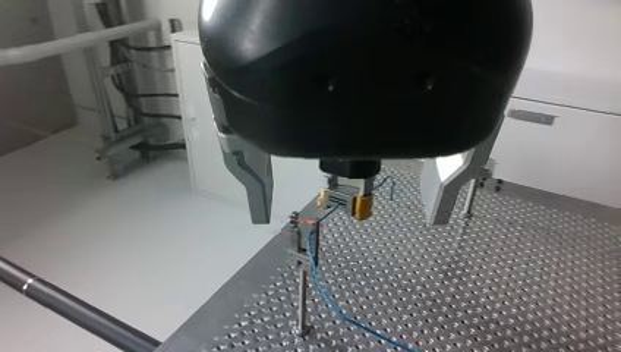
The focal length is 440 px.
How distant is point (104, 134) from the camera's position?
2116mm

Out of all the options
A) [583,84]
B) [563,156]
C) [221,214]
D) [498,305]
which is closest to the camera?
[498,305]

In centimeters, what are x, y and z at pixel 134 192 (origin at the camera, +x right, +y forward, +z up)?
(-84.4, 209.2, -3.3)

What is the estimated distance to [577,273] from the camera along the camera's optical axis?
0.65 metres

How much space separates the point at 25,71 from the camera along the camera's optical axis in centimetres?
238.9

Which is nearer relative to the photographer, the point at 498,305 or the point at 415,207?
the point at 498,305

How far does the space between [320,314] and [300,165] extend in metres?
1.18

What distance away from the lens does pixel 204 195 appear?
2088 millimetres

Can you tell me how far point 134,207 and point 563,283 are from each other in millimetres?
1782

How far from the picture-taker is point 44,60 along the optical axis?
2.46 m

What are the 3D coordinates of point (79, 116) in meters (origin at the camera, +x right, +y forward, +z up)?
(-1.412, 2.695, 0.417)

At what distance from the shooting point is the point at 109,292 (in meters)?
1.54

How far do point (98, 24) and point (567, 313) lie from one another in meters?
2.17

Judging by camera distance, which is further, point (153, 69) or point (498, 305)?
point (153, 69)

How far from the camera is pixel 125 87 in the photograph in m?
2.17

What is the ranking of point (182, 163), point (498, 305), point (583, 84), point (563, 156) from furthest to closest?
point (182, 163) → point (583, 84) → point (563, 156) → point (498, 305)

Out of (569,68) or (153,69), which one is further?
(153,69)

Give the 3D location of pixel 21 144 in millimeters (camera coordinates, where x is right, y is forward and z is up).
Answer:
(-1618, 2467, 229)

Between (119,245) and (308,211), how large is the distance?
126.2cm

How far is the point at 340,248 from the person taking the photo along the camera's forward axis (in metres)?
0.68

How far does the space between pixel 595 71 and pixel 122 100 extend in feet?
6.60

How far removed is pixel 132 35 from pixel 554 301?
2.01 metres

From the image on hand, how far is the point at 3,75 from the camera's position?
90.38 inches
